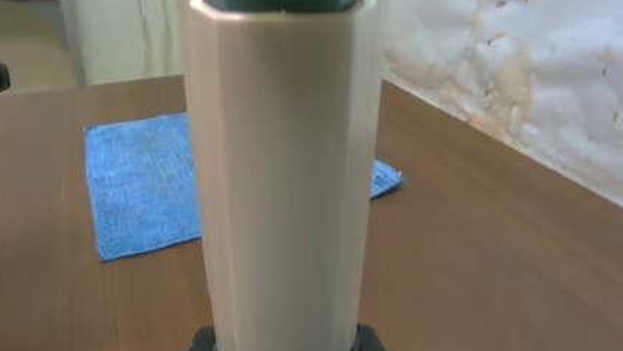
From this vantage point, how far off is the point at (x=338, y=334)? I need it in metres.
around 0.072 m
For the log: distance between the point at (x=338, y=334) and the point at (x=444, y=239)? I need it in metres.
around 0.387 m
Taking 0.9 m as the threshold, is the point at (x=444, y=239) beyond it from the camera? True or false?
false
Estimate the camera's range to the point at (x=329, y=89). I need it in metres.
around 0.054 m
Guess how far the point at (x=370, y=348) is from the lens. I need it in metres.
around 0.079 m
Let me know how far beyond the point at (x=540, y=58) the point at (x=12, y=105) sits along the viewing direction. I need it in metres.
around 0.158 m
